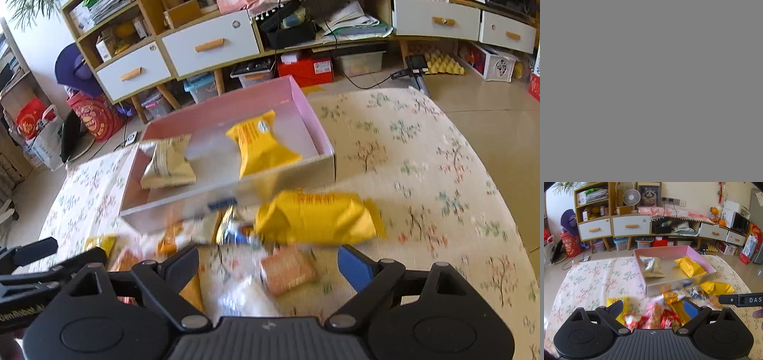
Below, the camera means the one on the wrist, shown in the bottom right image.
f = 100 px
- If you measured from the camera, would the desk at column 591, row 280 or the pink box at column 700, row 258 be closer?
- The desk
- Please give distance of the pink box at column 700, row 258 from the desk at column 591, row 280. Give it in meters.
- 0.420 meters
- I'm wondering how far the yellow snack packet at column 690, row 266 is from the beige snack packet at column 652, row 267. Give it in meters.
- 0.124 meters
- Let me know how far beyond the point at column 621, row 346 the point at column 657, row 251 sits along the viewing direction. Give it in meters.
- 0.368 meters
